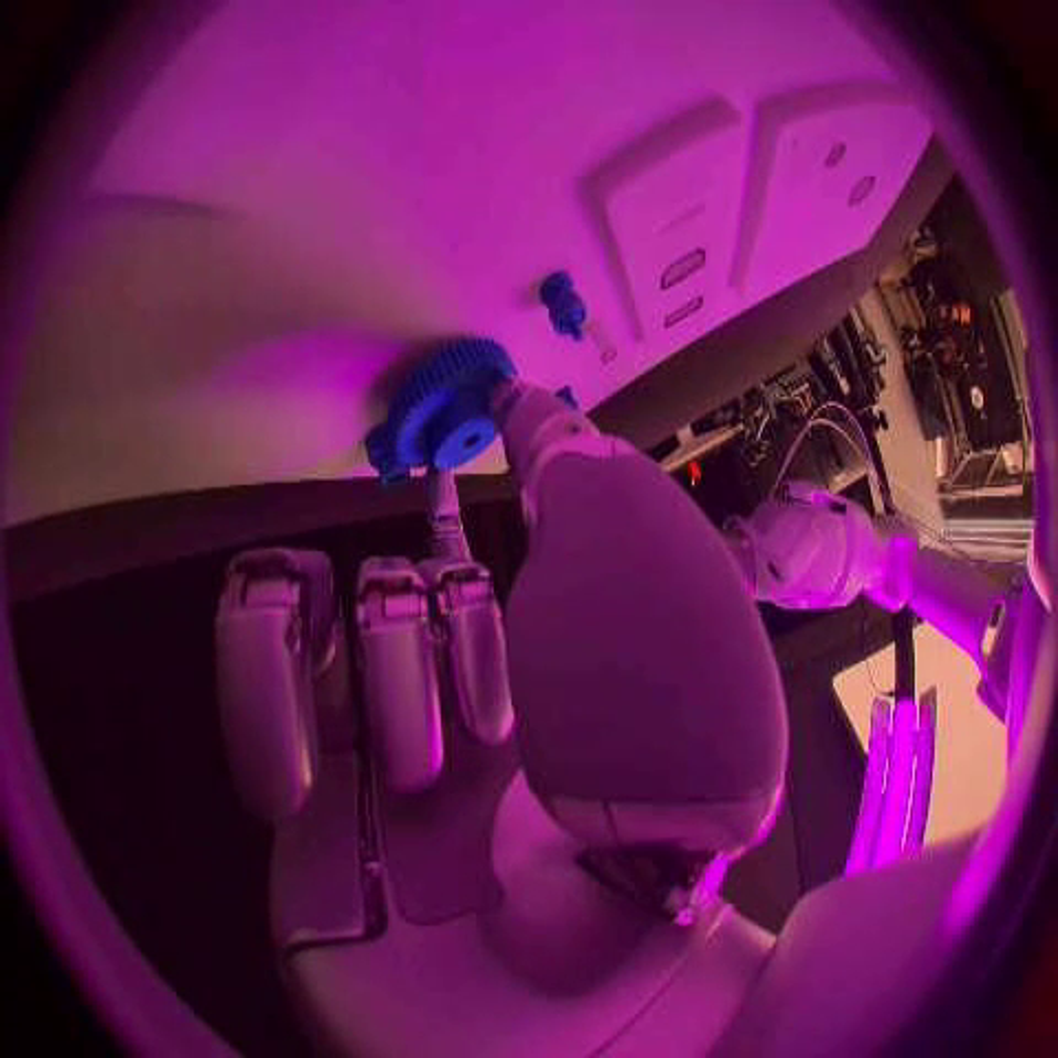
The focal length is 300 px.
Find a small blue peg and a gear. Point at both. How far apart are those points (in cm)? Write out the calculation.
Small blue peg: pixel (565, 298), depth ≈ 10.0 cm
Gear: pixel (448, 408), depth ≈ 12.0 cm
Gap in the image plane ≈ 5.6 cm
Depth gap = 12.0 - 10.0 = 2.0 cm
Distance = √(gap in the image plane² + depth gap²) = √(5.6² + 2.0²) = 5.9 cm
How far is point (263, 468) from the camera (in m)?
0.11
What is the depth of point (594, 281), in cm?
10.7
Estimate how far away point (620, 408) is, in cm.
28.4
